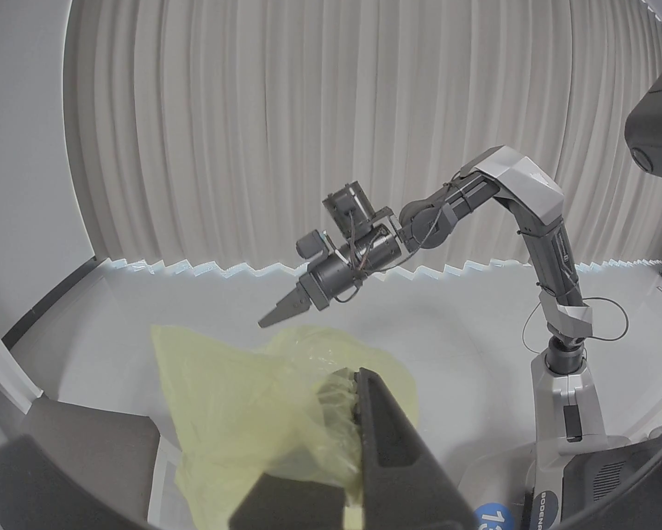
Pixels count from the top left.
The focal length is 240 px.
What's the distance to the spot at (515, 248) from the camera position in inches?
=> 58.2
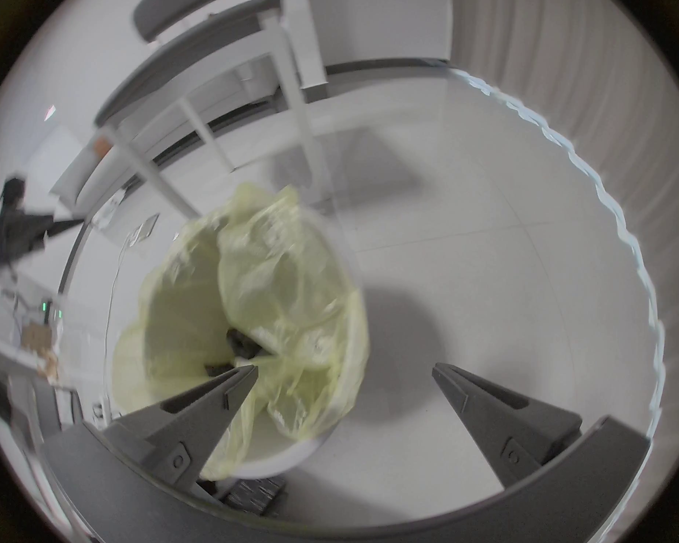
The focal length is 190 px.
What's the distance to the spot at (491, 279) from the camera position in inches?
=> 12.6
